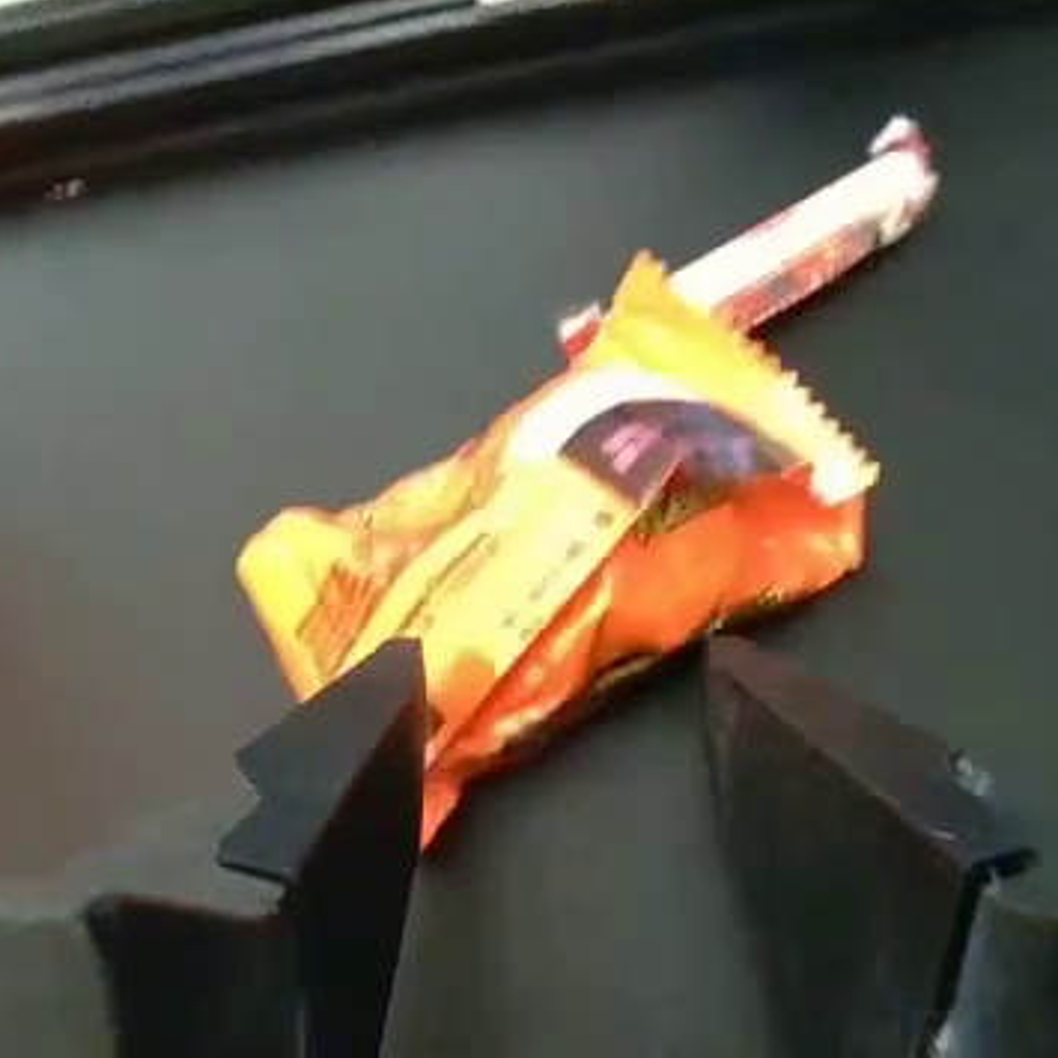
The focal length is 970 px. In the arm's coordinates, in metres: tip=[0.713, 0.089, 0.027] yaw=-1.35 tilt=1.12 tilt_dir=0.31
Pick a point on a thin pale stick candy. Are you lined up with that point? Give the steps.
Thin pale stick candy: at (800, 242)
Spot straight below the gripper: (575, 733)
Offset right in the image: about 0.045 m
Offset up in the image: about 0.084 m
Image right, in the arm's axes = (cos(yaw), sin(yaw)) = (cos(-1.35), sin(-1.35)) = (0.219, -0.976)
Image up, in the arm's axes = (-sin(yaw), cos(yaw)) = (0.976, 0.219)
Move = offset right * image right + offset up * image up = 0.045 * (0.219, -0.976) + 0.084 * (0.976, 0.219) = (0.092, -0.026) m
Target = tip + move = (0.713, 0.089) + (0.092, -0.026) = (0.805, 0.063) m
Distance to move = sqrt(0.092^2 + (-0.026)^2) = 0.096 m
Lined up (within 0.02 m)? 0.096 >= 0.02, so no
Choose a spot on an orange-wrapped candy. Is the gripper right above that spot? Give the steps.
Orange-wrapped candy: at (543, 555)
Spot straight below the gripper: (575, 733)
Offset right in the image: about -0.001 m
Offset up in the image: about 0.017 m
Image right, in the arm's axes = (cos(yaw), sin(yaw)) = (cos(-1.35), sin(-1.35)) = (0.219, -0.976)
Image up, in the arm's axes = (-sin(yaw), cos(yaw)) = (0.976, 0.219)
Move = offset right * image right + offset up * image up = -0.001 * (0.219, -0.976) + 0.017 * (0.976, 0.219) = (0.016, 0.005) m
Target = tip + move = (0.713, 0.089) + (0.016, 0.005) = (0.729, 0.094) m
Distance to move = sqrt(0.016^2 + 0.005^2) = 0.017 m
Lined up (within 0.02 m)? 0.017 < 0.02, so yes
